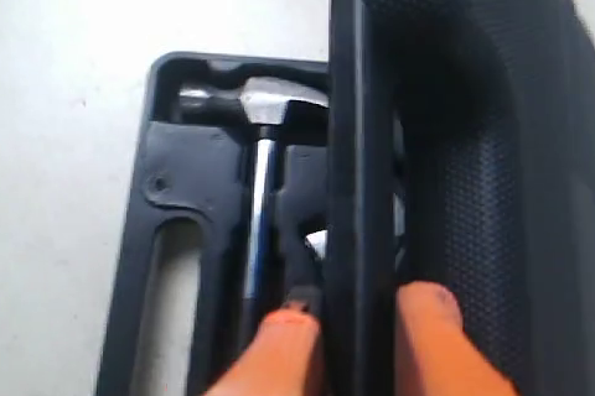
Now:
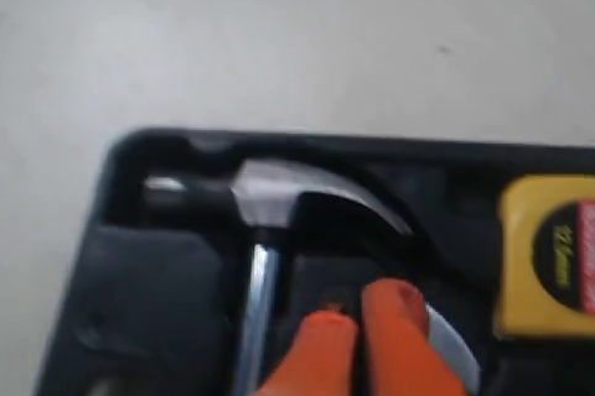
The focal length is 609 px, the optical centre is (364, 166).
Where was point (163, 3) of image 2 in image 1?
[298, 6]
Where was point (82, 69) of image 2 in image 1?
[236, 47]
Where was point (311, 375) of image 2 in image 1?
on the gripper
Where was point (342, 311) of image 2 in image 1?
on the gripper
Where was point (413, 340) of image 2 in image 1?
on the gripper
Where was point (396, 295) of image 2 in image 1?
on the gripper
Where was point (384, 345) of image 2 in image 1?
on the gripper
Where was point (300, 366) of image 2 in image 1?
on the gripper
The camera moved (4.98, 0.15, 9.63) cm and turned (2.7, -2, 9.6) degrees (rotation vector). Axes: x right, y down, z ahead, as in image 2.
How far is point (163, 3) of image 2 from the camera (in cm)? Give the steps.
In image 1: (298, 6)
Lens distortion: small
Without the rotation = (298, 6) rotated by (-2.7, 2, -9.6) degrees = (297, 48)
Shift in x = 297 - 163 = 134 px
Pixels from centre = 297 - 364 = -67 px
Depth = (focal length · move right - pixels from centre · move ahead) / shift = (609 · 4.98 - (-67) · 9.63) / 134 = (3032.82 - (-645.21)) / 134 = 3678.03 / 134 = 27.4 cm
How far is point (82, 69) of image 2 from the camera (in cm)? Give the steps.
In image 1: (236, 47)
Lens distortion: small
Without the rotation = (236, 47) rotated by (-2.7, 2, -9.6) degrees = (243, 98)
Shift in x = 243 - 82 = 161 px
Pixels from centre = 243 - 364 = -121 px
Depth = (focal length · move right - pixels from centre · move ahead) / shift = (609 · 4.98 - (-121) · 9.63) / 161 = (3032.82 - (-1165.23)) / 161 = 4198.05 / 161 = 26.1 cm
